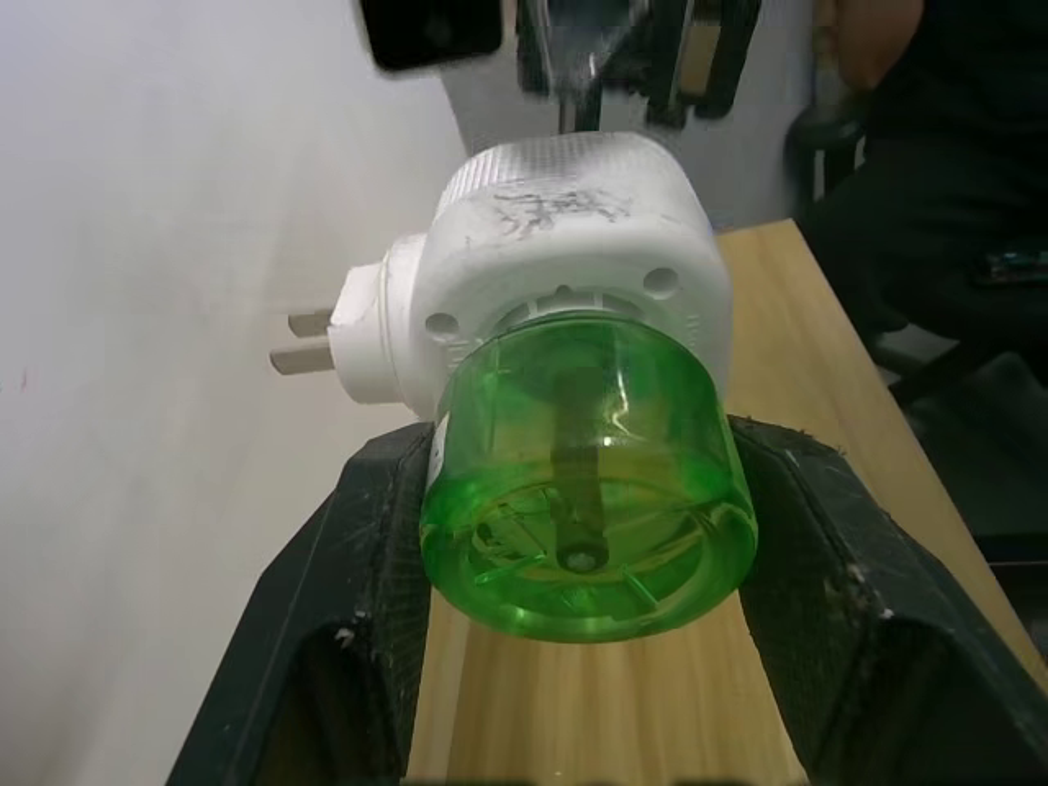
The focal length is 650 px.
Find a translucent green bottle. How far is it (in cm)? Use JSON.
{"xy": [587, 514], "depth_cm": 7.5}
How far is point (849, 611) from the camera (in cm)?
6.2
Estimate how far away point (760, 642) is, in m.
0.08
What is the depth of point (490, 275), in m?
0.09
